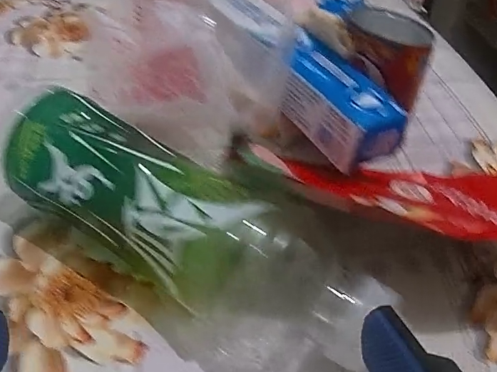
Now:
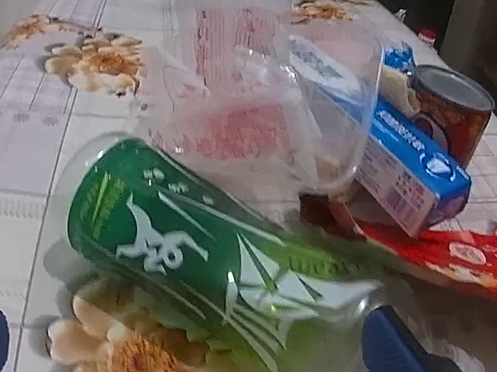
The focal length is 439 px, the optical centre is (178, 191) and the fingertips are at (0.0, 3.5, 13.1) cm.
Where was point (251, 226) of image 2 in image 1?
[155, 158]
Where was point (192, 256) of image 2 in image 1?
[101, 188]
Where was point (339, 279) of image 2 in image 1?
[227, 201]
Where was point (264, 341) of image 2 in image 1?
[163, 264]
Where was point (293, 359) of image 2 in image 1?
[205, 288]
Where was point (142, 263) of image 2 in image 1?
[59, 197]
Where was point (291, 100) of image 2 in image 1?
[200, 41]
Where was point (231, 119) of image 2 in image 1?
[152, 66]
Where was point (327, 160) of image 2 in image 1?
[247, 99]
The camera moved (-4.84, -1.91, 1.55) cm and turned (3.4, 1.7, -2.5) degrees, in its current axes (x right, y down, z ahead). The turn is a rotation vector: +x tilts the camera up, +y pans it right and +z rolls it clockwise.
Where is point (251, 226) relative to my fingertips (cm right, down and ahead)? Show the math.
In image 1: (155, 158)
Lens distortion: small
Without the rotation = (155, 158) rotated by (-3.4, -1.7, 2.5) degrees = (143, 183)
Disparity in x = 143 - 251 = -108 px
Pixels from centre = 143 - 178 = -35 px
Depth = (focal length × move right - pixels from centre × move ahead) / disparity = (439 × (-4.84) - (-35) × 1.55) / (-108) = (-2124.76 - (-54.25)) / (-108) = -2070.51 / (-108) = 19.2 cm
Right of the camera = (x - centre x) × depth / focal length = (251 - 178) × 19.2 / 439 = 3.2 cm
Down from the camera = (y - centre y) × depth / focal length = (226 - 191) × 19.2 / 439 = 1.5 cm
Offset = (right, down, depth) - fingertips = (3.2, 1.5, 19.2) - (0.0, 3.5, 13.1) = (3.2, -2.0, 6.1) cm
Between the fingers? no
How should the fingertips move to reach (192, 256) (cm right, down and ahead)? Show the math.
In image 1: (101, 188)
Lens distortion: small
Without the rotation = (101, 188) rotated by (-3.4, -1.7, 2.5) degrees = (87, 210)
Disparity in x = 87 - 192 = -105 px
Pixels from centre = 87 - 178 = -91 px
Depth = (focal length × move right - pixels from centre × move ahead) / disparity = (439 × (-4.84) - (-91) × 1.55) / (-105) = (-2124.76 - (-141.05)) / (-105) = -1983.71 / (-105) = 18.9 cm
Right of the camera = (x - centre x) × depth / focal length = (192 - 178) × 18.9 / 439 = 0.6 cm
Down from the camera = (y - centre y) × depth / focal length = (256 - 191) × 18.9 / 439 = 2.8 cm
Offset = (right, down, depth) - fingertips = (0.6, 2.8, 18.9) - (0.0, 3.5, 13.1) = (0.6, -0.7, 5.8) cm
Between the fingers? no
